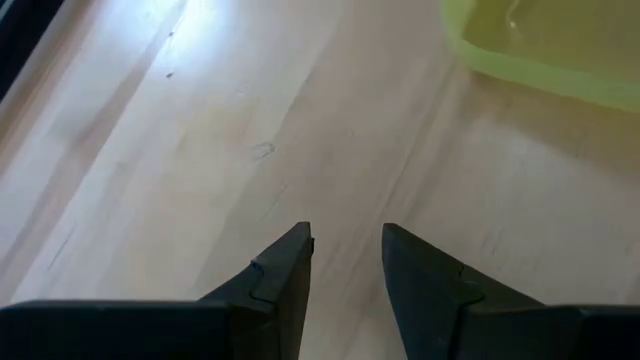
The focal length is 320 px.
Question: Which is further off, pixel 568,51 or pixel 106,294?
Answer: pixel 106,294

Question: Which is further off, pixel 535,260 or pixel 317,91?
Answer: pixel 317,91

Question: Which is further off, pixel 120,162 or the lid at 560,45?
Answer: pixel 120,162

